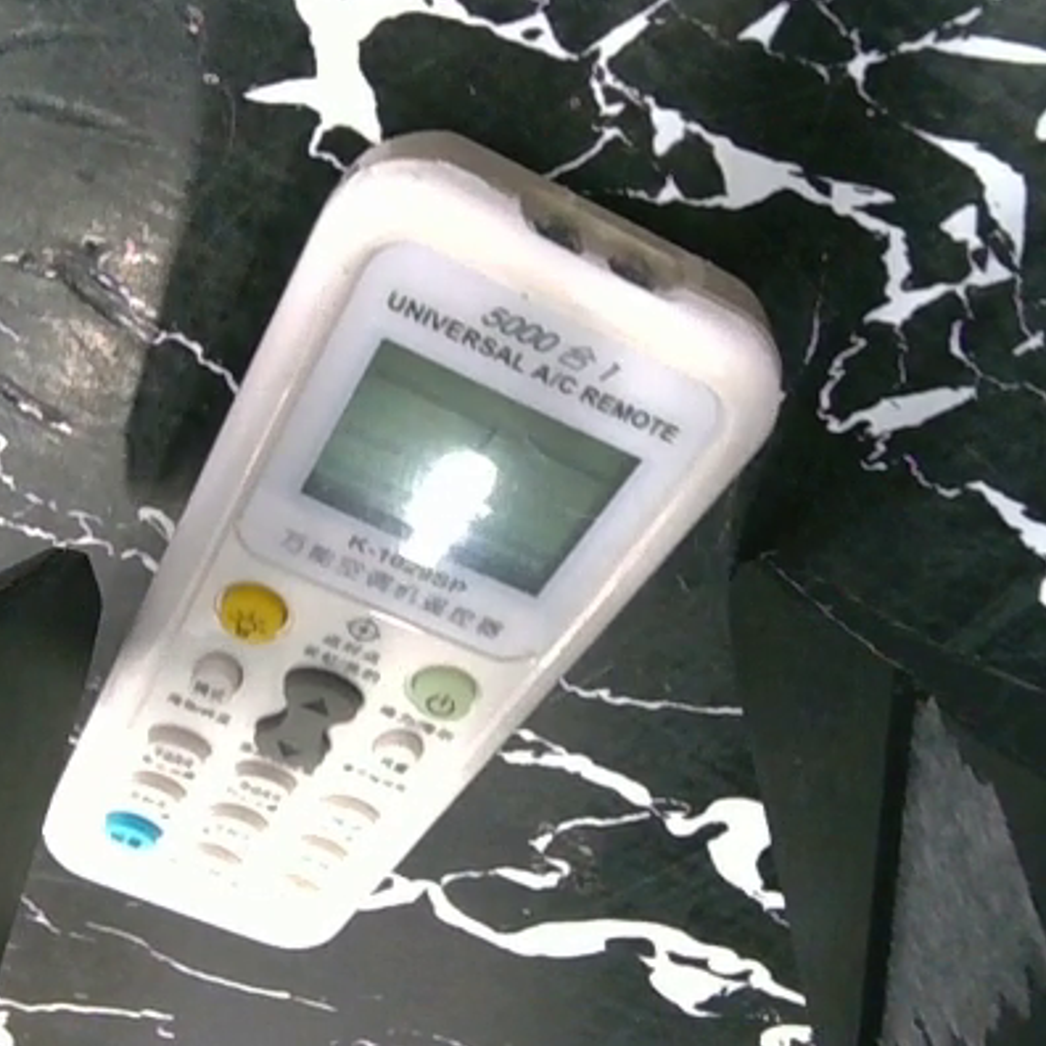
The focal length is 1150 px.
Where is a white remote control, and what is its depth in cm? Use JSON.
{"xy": [500, 418], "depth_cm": 11.5}
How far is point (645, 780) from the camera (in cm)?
18.3
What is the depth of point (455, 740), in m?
0.14
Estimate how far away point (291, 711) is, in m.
0.14
